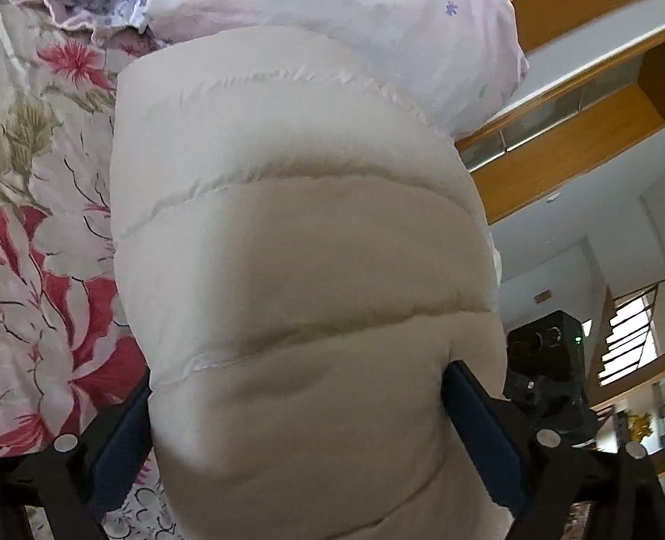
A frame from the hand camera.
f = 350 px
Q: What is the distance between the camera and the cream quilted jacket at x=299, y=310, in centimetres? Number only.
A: 8.8
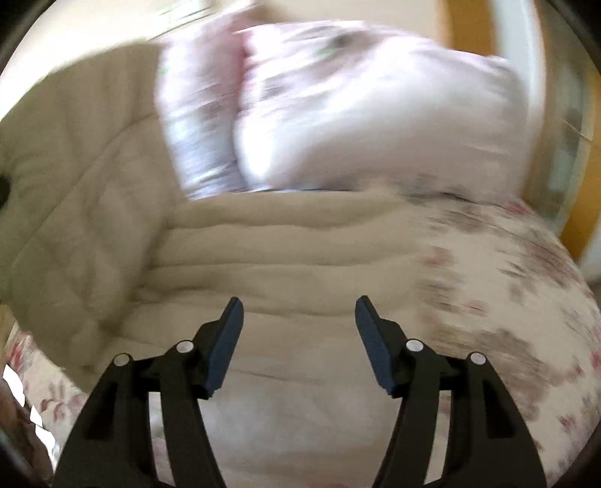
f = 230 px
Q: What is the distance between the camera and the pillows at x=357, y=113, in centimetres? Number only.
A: 29.2
